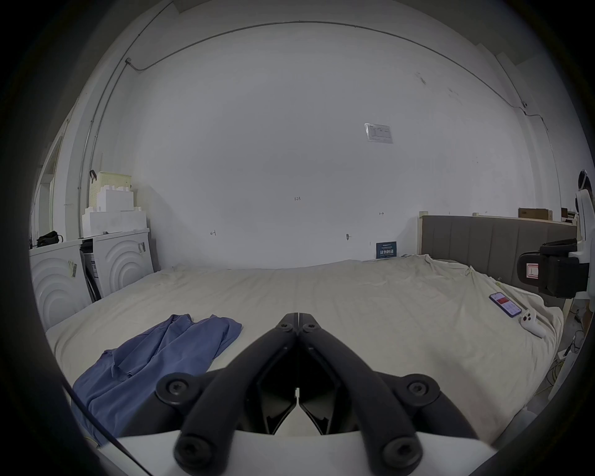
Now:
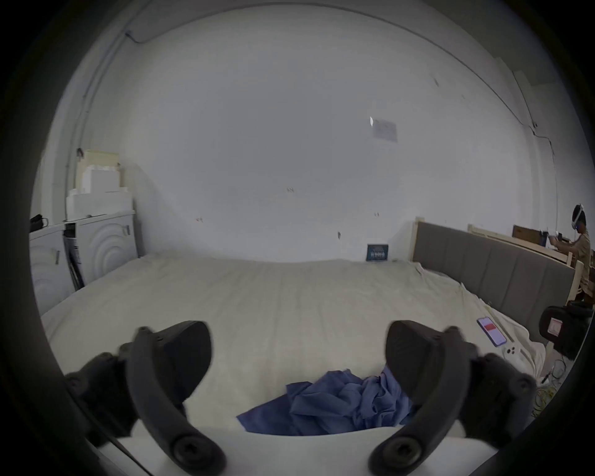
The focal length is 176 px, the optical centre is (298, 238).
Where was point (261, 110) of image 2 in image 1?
[262, 126]
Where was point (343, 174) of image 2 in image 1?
[345, 178]
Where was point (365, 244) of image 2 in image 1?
[374, 243]
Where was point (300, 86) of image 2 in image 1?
[296, 101]
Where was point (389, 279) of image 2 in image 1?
[399, 272]
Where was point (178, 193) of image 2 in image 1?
[191, 210]
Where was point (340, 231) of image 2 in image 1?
[348, 233]
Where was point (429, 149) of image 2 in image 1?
[423, 145]
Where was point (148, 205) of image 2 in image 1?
[162, 223]
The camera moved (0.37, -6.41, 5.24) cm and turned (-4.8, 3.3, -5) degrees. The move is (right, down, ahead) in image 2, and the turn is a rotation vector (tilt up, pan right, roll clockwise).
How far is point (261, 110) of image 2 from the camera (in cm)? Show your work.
In image 1: (262, 126)
Lens distortion: too large to triangulate
Depth by eye ≈ 97.4 cm
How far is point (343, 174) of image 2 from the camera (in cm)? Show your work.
In image 1: (345, 178)
Lens distortion: small
With the camera's turn undone = (345, 178) rotated by (4.8, -3.3, 5) degrees = (341, 166)
Disparity in y = 166 - 174 = -8 px, too small to triangulate
Depth by eye ≈ 108.9 cm
